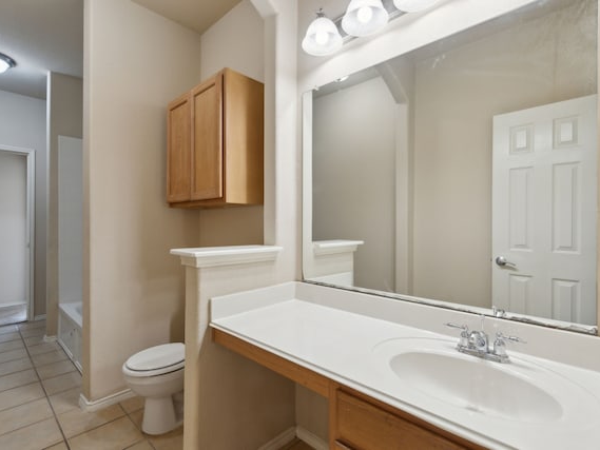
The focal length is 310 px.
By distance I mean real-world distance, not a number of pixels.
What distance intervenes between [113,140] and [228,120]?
3.19ft

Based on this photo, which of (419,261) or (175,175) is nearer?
(419,261)

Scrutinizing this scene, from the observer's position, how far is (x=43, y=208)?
3.89 metres

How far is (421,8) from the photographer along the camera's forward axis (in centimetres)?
126

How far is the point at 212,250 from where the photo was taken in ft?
4.97

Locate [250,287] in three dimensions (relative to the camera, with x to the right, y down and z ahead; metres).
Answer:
(-0.26, 0.32, 1.61)

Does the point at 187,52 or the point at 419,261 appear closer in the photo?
the point at 419,261

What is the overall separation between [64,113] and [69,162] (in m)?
0.52

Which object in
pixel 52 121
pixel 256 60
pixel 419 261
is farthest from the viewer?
pixel 52 121

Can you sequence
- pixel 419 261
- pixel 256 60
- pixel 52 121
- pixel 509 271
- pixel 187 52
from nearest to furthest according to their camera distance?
pixel 509 271 → pixel 419 261 → pixel 256 60 → pixel 187 52 → pixel 52 121

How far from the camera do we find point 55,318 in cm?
325

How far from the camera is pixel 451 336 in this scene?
121 cm

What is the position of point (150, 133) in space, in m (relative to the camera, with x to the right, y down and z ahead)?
(-1.16, -0.71, 2.38)

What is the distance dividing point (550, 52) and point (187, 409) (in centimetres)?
204

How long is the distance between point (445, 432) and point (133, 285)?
2.20 meters

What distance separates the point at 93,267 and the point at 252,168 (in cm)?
127

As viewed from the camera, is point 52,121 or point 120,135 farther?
point 52,121

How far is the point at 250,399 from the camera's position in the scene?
5.33ft

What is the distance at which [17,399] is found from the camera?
2142mm

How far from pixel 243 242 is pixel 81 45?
2440 millimetres

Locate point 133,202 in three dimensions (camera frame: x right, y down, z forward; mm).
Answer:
(-1234, -164, 2279)

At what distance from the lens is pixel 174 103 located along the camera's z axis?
2248 mm

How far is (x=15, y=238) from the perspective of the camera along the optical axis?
446 cm
